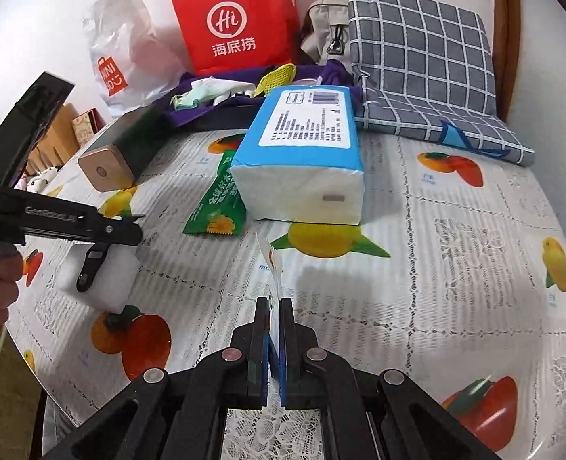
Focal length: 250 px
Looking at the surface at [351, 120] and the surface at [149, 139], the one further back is the surface at [149, 139].
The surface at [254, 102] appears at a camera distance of 10.8 in.
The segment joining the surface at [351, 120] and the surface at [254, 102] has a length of 5.7 in.
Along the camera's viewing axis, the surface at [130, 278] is 6.7 in out.
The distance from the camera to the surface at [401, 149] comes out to 9.6 in.
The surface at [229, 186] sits 8.8 in from the camera.
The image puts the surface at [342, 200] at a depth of 6.6 in.
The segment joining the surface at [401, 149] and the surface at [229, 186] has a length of 7.4 in.
